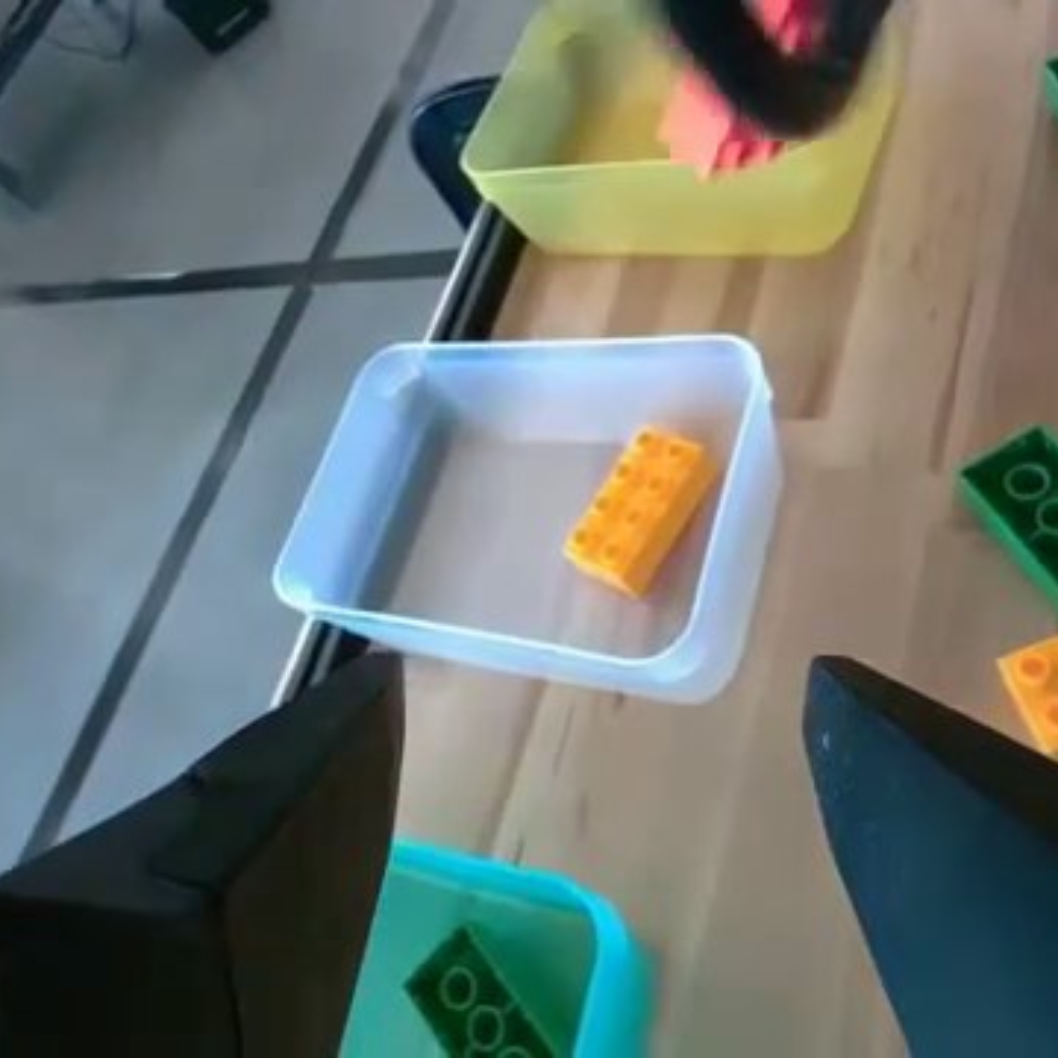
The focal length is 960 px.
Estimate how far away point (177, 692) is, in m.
1.754
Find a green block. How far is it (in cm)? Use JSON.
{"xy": [468, 985], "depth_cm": 32.6}
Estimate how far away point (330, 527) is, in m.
0.421
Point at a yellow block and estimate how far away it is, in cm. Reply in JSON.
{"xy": [639, 506], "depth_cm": 37.8}
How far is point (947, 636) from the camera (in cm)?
32.4
